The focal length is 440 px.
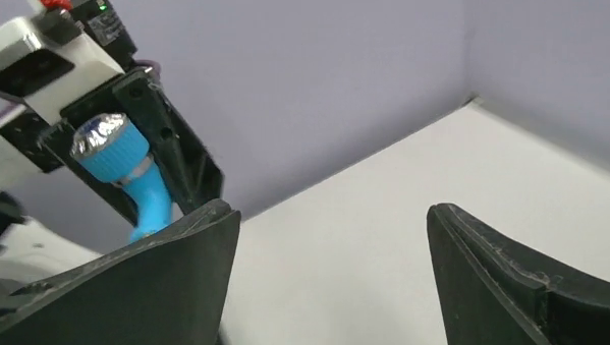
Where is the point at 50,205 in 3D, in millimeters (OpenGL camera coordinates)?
(-440, -56, -795)

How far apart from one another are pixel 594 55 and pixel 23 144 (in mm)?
798

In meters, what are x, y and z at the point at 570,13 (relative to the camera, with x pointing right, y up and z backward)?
(0.444, 0.265, -0.687)

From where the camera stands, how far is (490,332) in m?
0.09

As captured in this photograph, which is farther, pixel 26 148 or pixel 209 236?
pixel 26 148

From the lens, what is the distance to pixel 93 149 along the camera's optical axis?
0.862ft

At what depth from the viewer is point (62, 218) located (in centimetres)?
81.5

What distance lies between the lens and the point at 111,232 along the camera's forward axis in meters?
0.87

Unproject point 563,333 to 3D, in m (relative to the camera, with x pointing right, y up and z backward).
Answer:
(0.036, -0.023, -0.059)

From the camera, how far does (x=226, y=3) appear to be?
29.02 inches

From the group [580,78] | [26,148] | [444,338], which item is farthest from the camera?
[580,78]

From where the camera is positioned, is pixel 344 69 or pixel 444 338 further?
pixel 344 69

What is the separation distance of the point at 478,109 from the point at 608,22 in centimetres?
35.4

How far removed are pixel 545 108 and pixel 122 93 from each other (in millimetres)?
823

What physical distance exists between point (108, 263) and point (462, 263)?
3.12 inches

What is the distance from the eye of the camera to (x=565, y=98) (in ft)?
2.57

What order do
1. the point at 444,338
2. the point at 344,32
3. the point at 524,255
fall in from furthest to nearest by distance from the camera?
1. the point at 344,32
2. the point at 444,338
3. the point at 524,255

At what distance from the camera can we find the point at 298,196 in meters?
0.92

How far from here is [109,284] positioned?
0.08m

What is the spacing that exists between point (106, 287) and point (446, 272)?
86mm

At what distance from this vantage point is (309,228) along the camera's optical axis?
834mm

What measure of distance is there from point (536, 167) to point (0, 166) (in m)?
0.80

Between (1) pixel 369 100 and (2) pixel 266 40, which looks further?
(1) pixel 369 100
